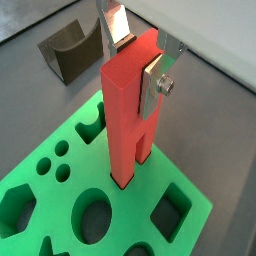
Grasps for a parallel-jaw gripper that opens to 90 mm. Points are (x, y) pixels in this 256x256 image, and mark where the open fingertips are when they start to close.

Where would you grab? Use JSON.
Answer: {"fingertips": [[81, 36], [107, 42]]}

